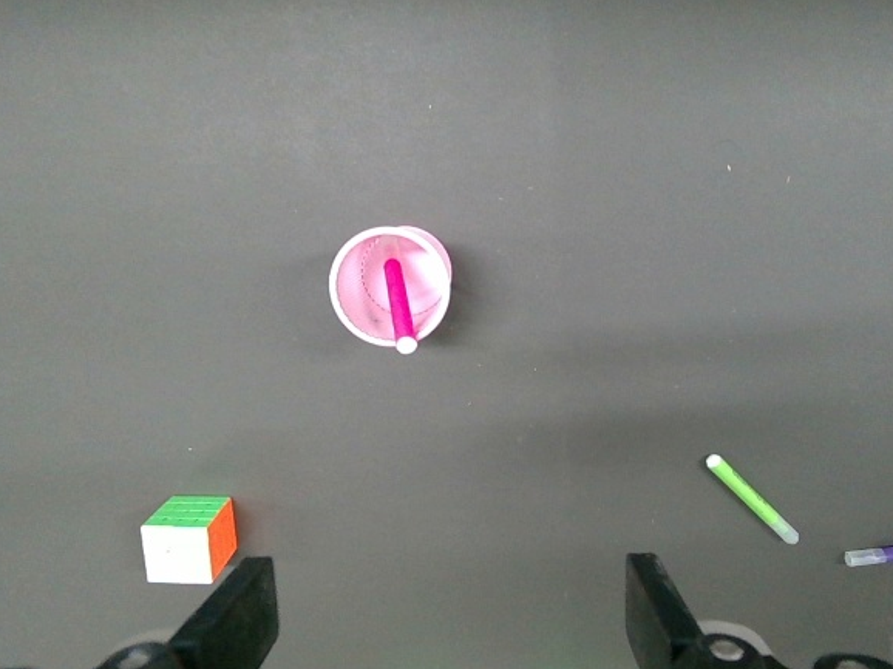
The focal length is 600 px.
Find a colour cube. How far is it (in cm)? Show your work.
Pixel: (190, 538)
Opposite edges: (141, 539), (237, 539)
Size in pixels = 237 - 141 = 96 px
Physical size ~ 8.7 cm
Distance from the camera = focal length * physical size / size in pixels = 600 * 8.7 / 96 = 54.4 cm
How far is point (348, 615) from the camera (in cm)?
63.9
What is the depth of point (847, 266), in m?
0.546
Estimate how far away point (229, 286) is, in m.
0.544
